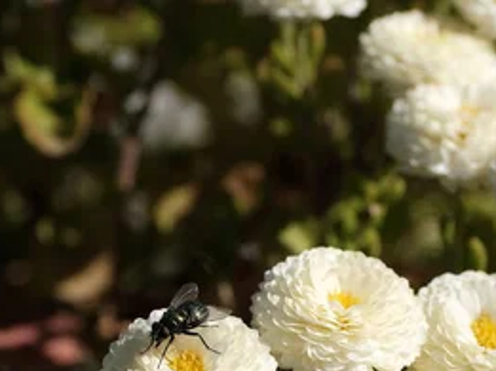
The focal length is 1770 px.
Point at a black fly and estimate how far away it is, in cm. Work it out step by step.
Pixel: (185, 318)
Edge pixels: (145, 351), (209, 305)
Apparent span = √((209 - 145)² + (351 - 305)²) = 79 px
True span ≈ 1.1 cm
Distance = focal length · true span / apparent span = 1770 · 1.1 / 79 = 24.6 cm
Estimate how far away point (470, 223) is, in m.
0.326
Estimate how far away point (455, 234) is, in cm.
32.2
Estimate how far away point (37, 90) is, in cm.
37.2
